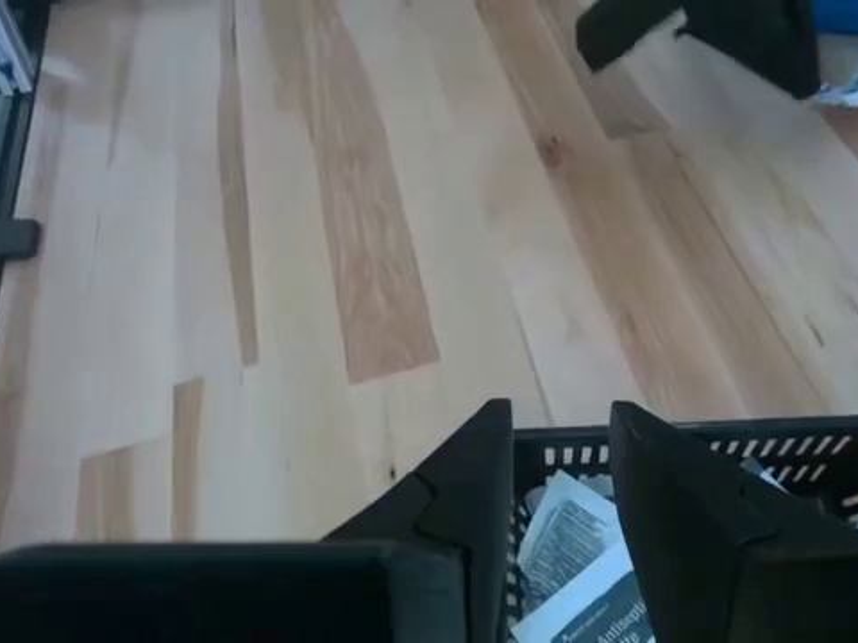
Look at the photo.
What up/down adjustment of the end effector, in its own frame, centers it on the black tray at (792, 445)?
down by 2.3 inches

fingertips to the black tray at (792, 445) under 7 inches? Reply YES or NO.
YES

